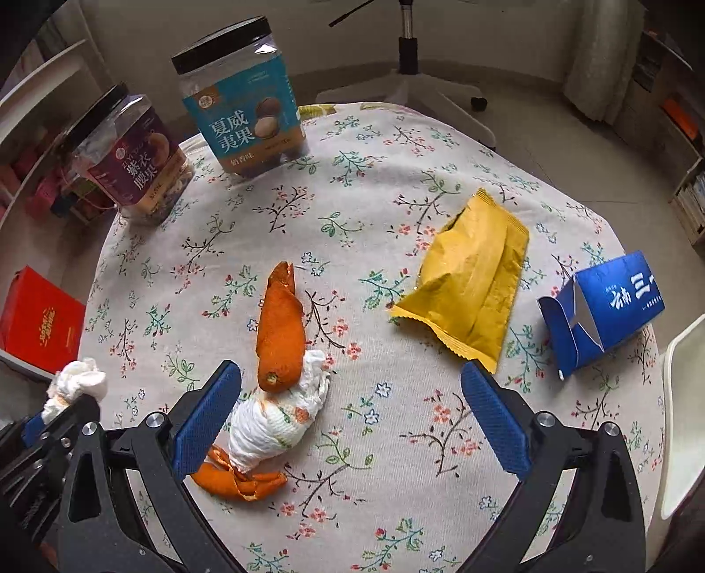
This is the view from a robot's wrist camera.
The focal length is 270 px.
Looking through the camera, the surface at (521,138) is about 64.8 cm away.
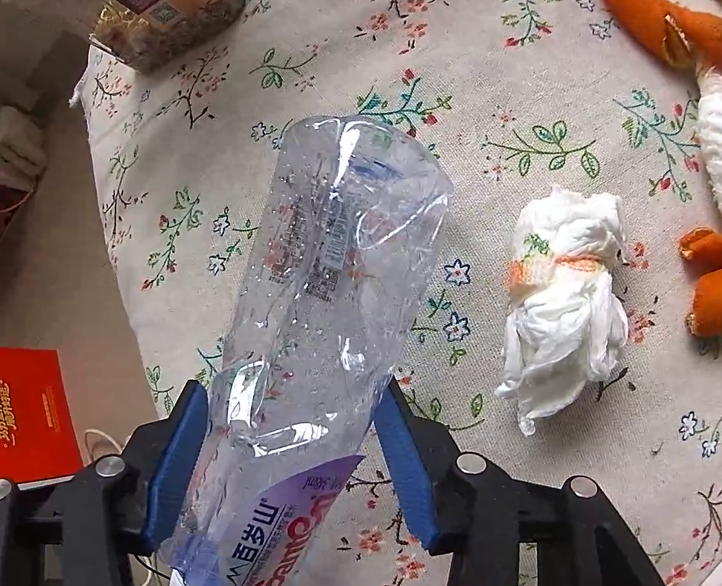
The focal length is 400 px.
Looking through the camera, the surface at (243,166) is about 16.8 cm away.
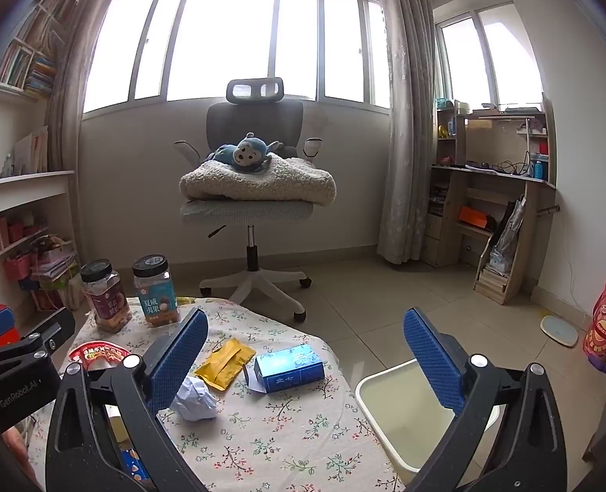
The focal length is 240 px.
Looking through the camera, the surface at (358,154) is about 151.6 cm away.
